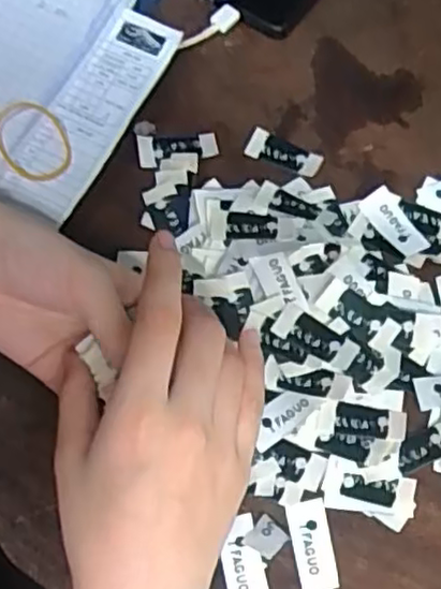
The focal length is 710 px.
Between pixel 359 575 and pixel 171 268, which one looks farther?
pixel 359 575

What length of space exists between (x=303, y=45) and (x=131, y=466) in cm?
31.9

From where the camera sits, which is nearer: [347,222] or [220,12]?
[347,222]

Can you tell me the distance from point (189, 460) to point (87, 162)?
0.201m

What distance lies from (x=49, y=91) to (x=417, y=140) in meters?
0.221

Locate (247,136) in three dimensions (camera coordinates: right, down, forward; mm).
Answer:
(18, -93, 451)

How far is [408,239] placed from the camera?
419 millimetres

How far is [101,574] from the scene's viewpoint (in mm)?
274

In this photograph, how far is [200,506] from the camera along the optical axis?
287 millimetres

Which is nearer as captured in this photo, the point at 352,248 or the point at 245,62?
the point at 352,248

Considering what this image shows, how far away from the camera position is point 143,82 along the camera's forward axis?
0.439 metres

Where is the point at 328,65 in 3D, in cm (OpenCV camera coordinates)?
(7.1, -14.3, 48.0)

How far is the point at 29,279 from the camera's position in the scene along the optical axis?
12.93 inches

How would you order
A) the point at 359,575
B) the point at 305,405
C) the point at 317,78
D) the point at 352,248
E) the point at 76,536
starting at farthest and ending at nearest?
the point at 317,78
the point at 352,248
the point at 305,405
the point at 359,575
the point at 76,536

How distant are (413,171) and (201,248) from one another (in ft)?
0.474

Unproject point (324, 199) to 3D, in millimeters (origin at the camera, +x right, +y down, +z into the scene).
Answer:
(63, -55, 431)

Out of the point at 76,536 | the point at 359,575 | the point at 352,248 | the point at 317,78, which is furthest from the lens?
the point at 317,78

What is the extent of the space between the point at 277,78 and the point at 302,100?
22mm

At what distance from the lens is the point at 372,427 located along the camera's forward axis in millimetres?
368

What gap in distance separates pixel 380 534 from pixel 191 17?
342 mm

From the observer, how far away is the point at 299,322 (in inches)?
15.35

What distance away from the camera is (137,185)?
0.437m

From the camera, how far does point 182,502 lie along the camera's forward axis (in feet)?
0.923
